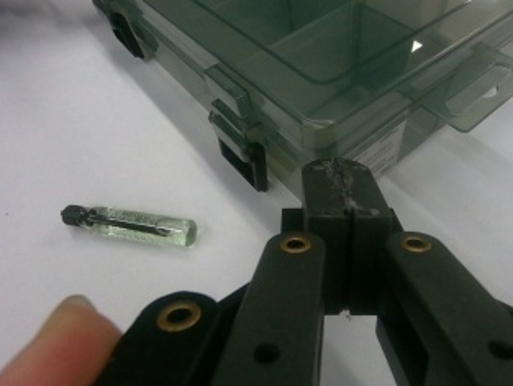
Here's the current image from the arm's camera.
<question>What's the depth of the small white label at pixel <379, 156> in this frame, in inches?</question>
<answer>5.0 in from the camera.</answer>
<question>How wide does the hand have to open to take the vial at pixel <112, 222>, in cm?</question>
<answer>roughly 1.0 cm</answer>
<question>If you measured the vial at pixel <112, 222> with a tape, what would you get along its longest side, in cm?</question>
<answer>Roughly 5.2 cm.</answer>
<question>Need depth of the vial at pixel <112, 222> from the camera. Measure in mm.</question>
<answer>About 131 mm from the camera.</answer>
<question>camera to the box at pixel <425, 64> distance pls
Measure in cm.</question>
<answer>Somewhere near 11.1 cm.</answer>
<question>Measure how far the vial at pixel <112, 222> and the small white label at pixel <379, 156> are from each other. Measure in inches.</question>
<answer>They're about 4.0 in apart.</answer>
